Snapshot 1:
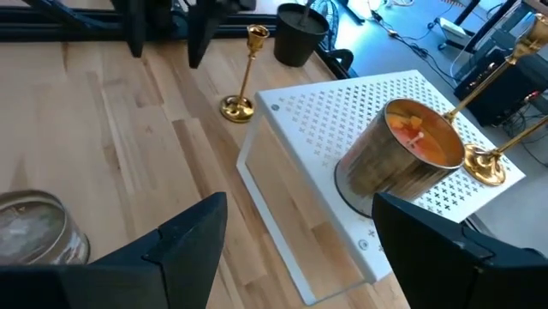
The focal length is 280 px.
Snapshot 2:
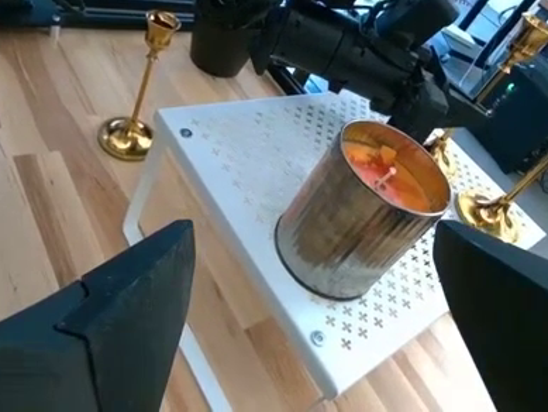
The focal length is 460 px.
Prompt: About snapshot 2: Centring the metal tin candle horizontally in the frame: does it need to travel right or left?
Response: left

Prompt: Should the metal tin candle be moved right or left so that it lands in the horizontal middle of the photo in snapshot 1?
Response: left

